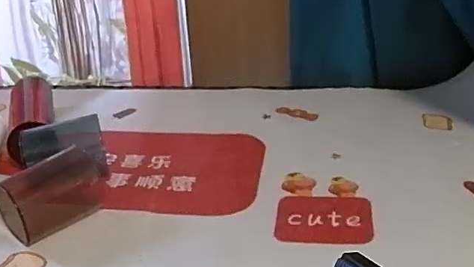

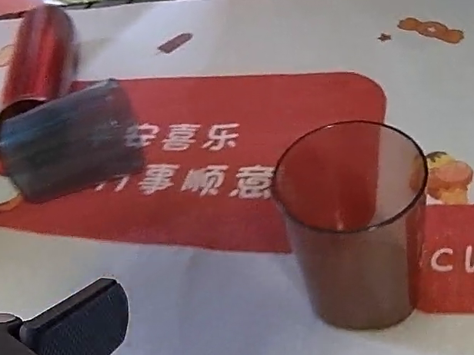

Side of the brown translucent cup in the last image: right.
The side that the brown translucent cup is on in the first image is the left.
